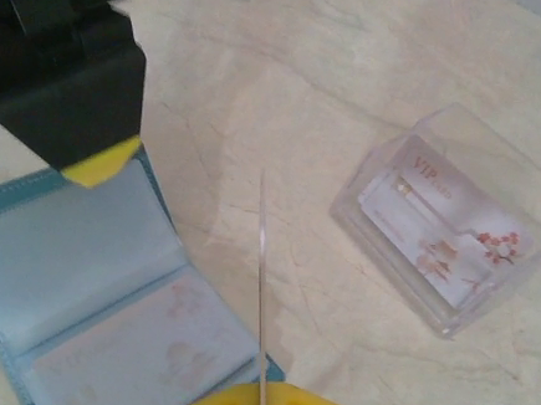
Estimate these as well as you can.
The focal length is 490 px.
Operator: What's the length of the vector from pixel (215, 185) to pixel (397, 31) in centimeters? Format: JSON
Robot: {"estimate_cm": 29.5}
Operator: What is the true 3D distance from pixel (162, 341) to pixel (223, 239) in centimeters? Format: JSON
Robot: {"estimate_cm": 7.8}
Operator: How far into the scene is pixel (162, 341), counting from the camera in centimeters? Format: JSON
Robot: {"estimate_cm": 22.7}
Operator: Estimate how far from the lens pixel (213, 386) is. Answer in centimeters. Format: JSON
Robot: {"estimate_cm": 21.8}
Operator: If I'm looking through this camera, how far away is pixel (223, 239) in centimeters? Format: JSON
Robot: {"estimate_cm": 28.7}
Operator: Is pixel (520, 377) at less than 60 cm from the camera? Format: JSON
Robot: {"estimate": true}
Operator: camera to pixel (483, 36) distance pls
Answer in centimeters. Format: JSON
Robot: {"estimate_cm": 52.6}
